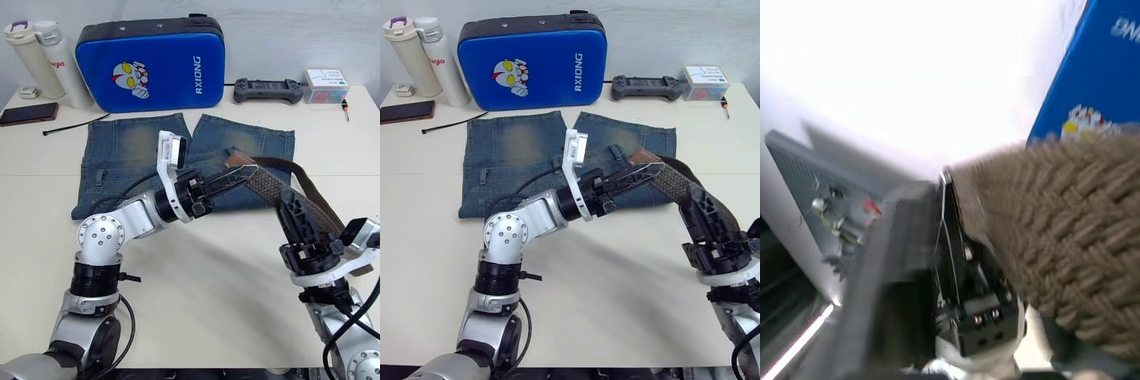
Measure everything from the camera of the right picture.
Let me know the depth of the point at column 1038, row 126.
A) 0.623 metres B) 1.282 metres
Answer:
A
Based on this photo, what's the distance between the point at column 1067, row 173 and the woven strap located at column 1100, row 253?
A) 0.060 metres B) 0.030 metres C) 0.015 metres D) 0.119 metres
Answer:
C
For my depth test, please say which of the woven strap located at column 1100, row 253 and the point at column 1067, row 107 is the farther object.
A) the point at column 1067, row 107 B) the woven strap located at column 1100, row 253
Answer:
A
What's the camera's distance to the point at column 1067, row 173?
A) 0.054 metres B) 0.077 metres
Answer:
A
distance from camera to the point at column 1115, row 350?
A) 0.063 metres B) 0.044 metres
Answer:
B
